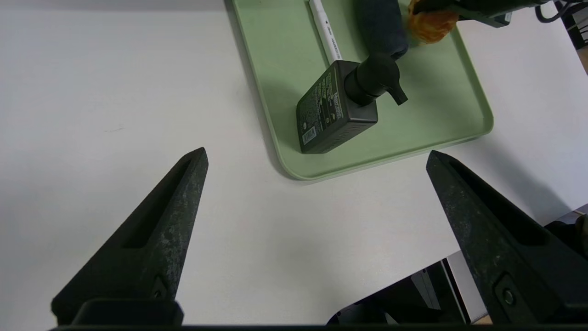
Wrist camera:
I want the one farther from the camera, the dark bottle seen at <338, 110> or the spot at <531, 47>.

the spot at <531, 47>

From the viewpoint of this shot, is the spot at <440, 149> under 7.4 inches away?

nope

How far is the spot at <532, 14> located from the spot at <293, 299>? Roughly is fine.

roughly 30 inches

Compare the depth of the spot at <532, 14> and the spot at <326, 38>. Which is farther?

the spot at <532, 14>

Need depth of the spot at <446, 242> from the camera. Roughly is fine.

roughly 15 inches

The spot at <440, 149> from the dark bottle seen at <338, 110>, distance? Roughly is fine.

roughly 10 inches

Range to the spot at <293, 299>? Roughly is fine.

roughly 12 inches

